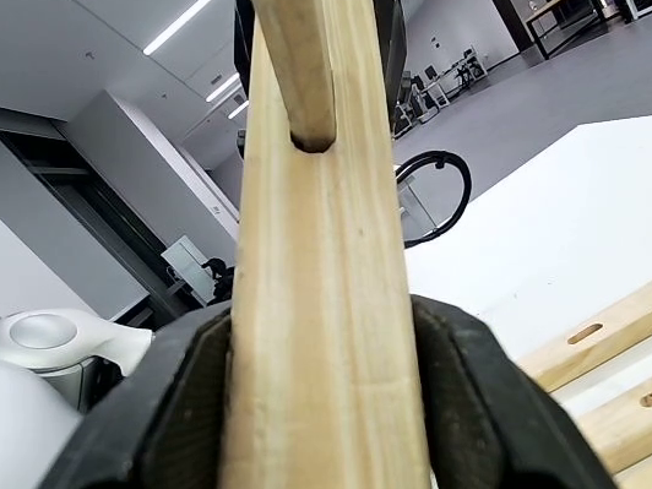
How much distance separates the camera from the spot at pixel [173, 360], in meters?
I'd say 0.067 m.
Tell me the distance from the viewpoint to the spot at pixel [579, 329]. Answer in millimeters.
The depth is 315 mm.
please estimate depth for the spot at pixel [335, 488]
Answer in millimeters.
The camera is 66 mm from the spot at pixel [335, 488].
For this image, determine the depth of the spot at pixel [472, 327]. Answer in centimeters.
Around 7.1 cm.
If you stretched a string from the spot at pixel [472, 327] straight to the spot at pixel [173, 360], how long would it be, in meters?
About 0.057 m.
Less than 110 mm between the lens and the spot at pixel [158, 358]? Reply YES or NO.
YES
